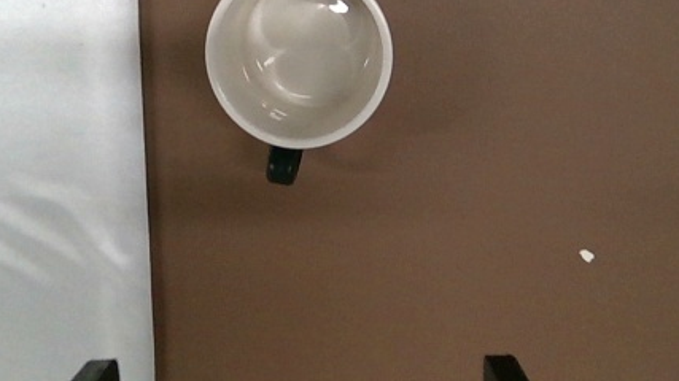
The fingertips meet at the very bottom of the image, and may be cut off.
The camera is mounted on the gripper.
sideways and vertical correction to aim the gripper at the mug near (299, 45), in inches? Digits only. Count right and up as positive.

-0.6, +3.7

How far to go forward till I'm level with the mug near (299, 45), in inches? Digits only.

9.6

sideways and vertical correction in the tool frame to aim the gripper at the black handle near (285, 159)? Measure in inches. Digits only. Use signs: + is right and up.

-0.8, +1.1

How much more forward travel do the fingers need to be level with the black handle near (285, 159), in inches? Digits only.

7.7

